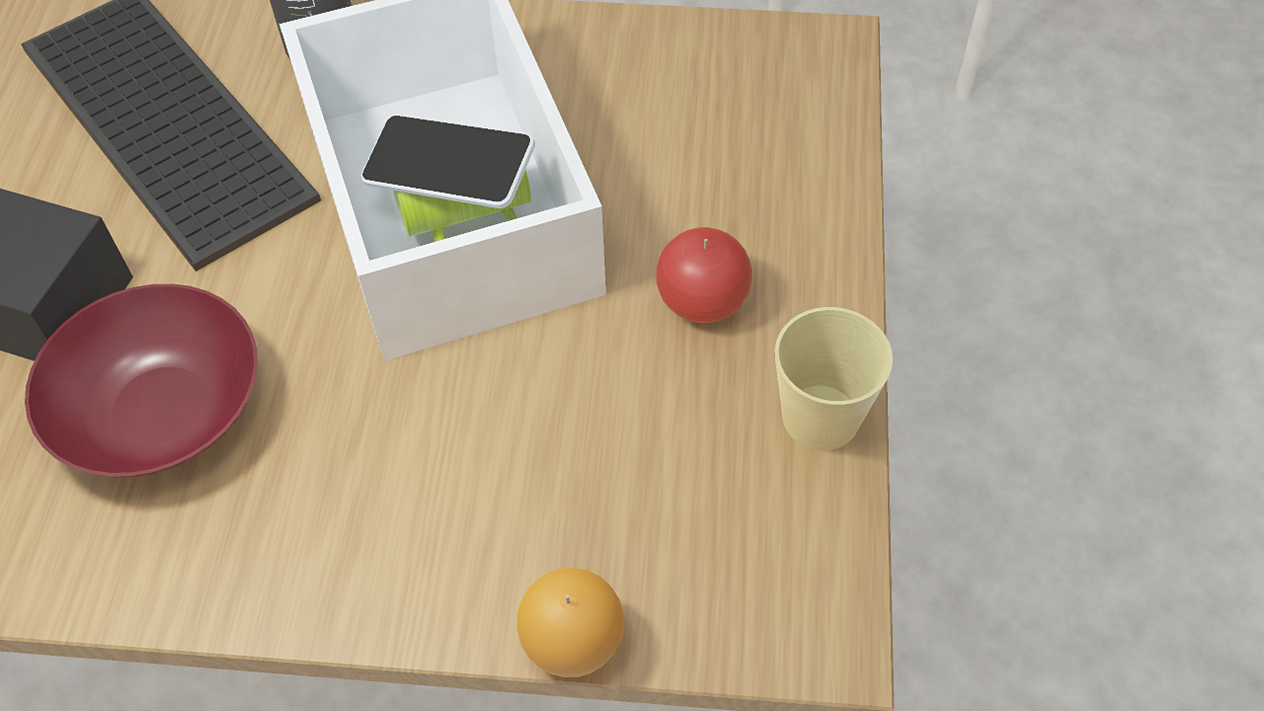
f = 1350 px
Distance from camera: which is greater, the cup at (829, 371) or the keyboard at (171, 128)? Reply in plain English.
Between the cup at (829, 371) and the keyboard at (171, 128), the more distant from the lens is the keyboard.
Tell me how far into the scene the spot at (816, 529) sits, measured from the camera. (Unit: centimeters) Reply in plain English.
Looking through the camera, the spot at (816, 529) is about 105 cm away.
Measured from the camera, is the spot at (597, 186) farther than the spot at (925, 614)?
no
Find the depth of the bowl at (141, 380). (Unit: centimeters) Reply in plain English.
The range from the camera to the bowl at (141, 380) is 113 cm.
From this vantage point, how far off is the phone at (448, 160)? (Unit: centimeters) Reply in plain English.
Along the camera's viewing axis, the phone at (448, 160) is 112 cm out.
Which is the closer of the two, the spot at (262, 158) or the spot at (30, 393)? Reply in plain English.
Weighing the spot at (262, 158) against the spot at (30, 393) for camera distance, the nearer is the spot at (30, 393).
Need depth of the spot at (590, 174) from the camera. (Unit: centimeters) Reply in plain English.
As far as I can tell, the spot at (590, 174) is 126 cm from the camera.
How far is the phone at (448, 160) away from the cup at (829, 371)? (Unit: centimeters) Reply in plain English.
The actual distance between the phone at (448, 160) and the cup at (829, 371) is close to 36 cm.
